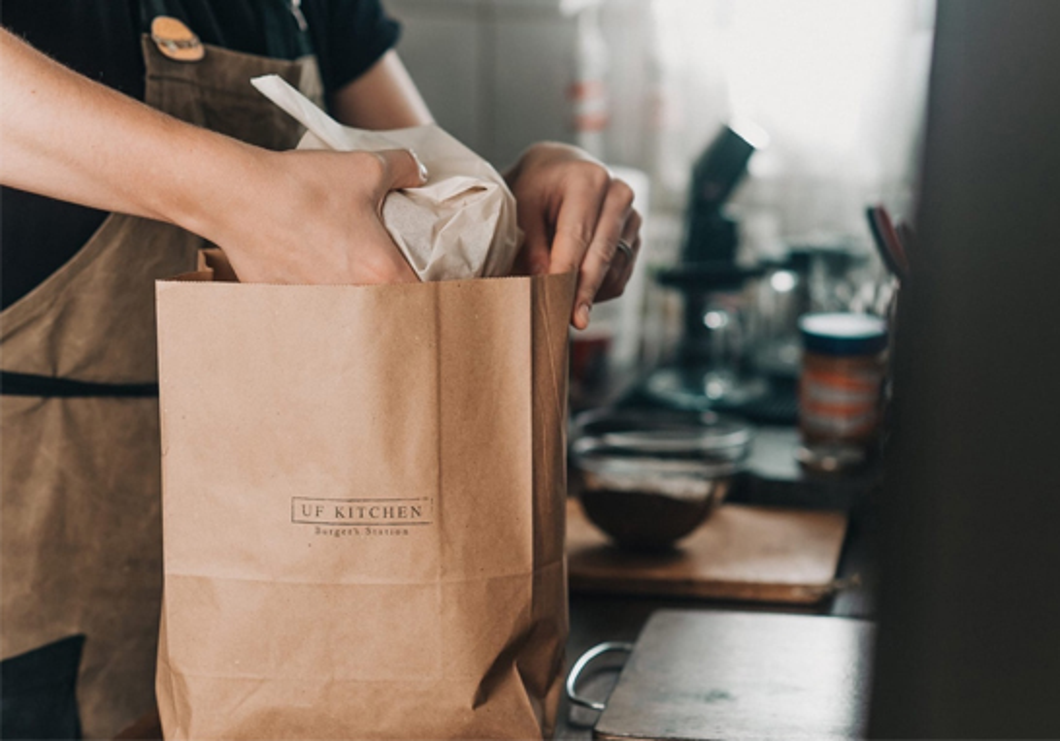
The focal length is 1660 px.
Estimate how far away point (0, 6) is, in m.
1.292
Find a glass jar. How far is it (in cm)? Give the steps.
Pixel: (841, 388)
Edge pixels: (831, 470), (847, 315)
Span in the image = √((847 - 831)² + (470 - 315)²) = 156 px
Physical span ≈ 17.0 cm
Depth = focal length · physical span / span in the image = 1660 · 17.0 / 156 = 180.9 cm
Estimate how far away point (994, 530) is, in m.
0.894
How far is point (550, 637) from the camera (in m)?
1.206
